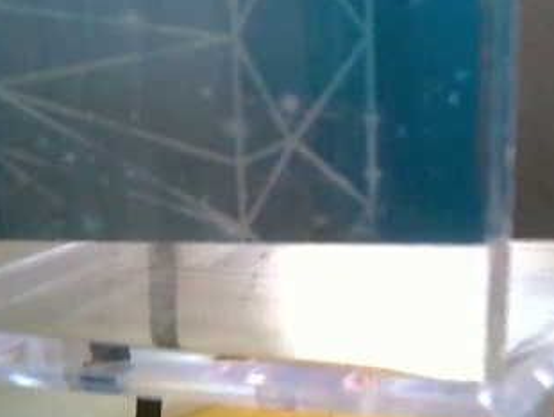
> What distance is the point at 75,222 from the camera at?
I'd say 1.8 inches.
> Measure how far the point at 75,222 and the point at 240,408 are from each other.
It comes to 1.6 inches.
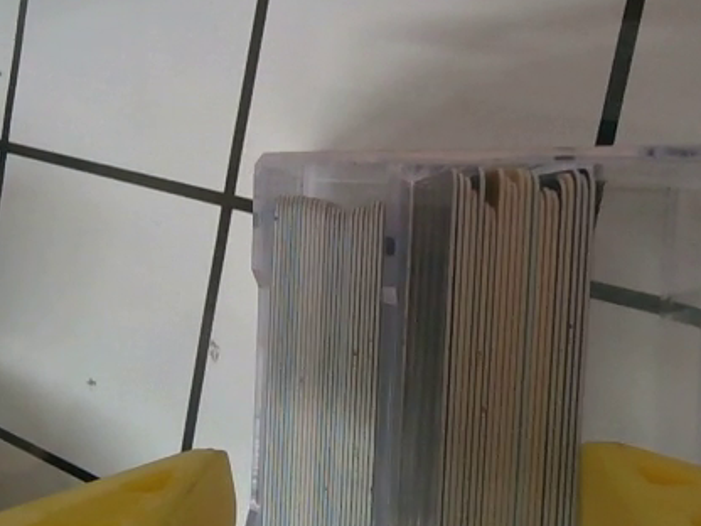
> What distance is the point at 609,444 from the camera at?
I'd say 3.4 inches.
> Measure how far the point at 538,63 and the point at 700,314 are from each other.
It comes to 2.6 inches.
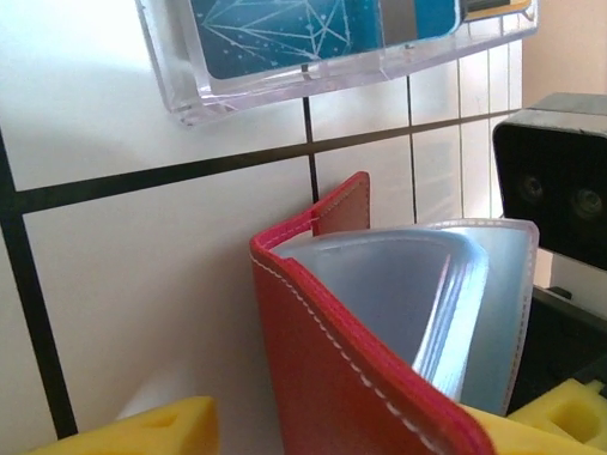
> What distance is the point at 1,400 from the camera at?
I'd say 3.1 inches.
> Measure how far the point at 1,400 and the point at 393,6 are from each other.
It comes to 4.1 inches.
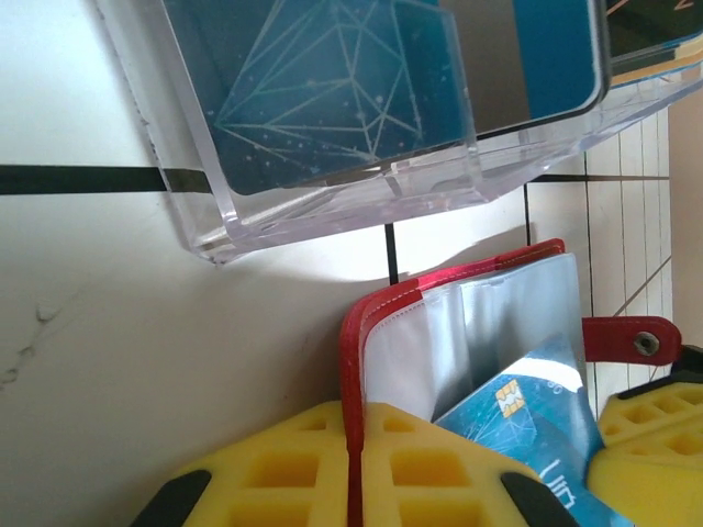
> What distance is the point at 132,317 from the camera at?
I'd say 2.7 inches.
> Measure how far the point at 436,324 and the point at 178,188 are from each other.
It comes to 3.3 inches.
